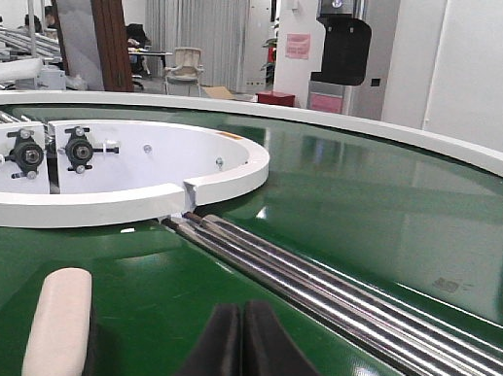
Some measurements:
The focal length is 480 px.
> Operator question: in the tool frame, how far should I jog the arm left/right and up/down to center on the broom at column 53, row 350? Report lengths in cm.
left 11.3 cm; down 11.4 cm
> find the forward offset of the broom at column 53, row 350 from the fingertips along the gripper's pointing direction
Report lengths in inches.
roughly 5.9 in
